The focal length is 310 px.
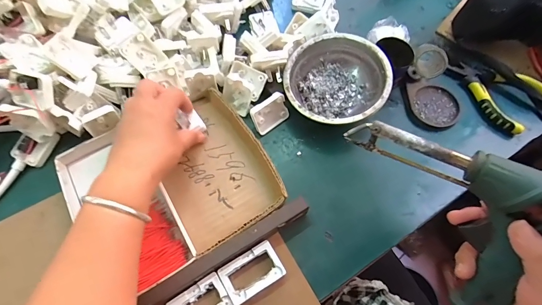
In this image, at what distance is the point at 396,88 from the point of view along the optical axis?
1.400ft

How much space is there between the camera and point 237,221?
34.8 cm

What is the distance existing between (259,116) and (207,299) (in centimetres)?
21.3

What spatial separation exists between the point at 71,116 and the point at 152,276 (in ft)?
0.661

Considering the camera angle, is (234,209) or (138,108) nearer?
(138,108)

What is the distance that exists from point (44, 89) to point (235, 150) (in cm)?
21.3

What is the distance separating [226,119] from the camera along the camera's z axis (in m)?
0.403

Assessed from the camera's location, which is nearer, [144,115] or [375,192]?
[144,115]

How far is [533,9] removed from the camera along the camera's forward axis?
389mm

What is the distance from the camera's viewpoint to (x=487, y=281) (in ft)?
0.864

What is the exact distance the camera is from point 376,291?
359 mm

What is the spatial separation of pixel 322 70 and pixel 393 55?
99mm

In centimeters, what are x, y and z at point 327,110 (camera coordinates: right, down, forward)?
(7.3, -5.4, 40.2)

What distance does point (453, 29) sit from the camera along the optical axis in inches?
17.74

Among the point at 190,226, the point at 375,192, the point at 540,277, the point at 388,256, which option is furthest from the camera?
the point at 388,256

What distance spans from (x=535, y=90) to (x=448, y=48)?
12.1cm

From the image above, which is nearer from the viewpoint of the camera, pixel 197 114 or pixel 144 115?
pixel 144 115

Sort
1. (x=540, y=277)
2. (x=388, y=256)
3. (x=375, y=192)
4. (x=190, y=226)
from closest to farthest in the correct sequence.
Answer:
(x=540, y=277) → (x=190, y=226) → (x=375, y=192) → (x=388, y=256)

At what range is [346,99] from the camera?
0.407 metres

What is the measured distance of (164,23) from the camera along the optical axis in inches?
16.28

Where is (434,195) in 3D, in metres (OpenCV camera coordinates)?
(0.192, 0.050, 0.365)

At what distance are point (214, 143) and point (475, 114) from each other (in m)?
0.340

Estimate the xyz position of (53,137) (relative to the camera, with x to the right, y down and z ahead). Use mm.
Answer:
(-268, -19, 383)
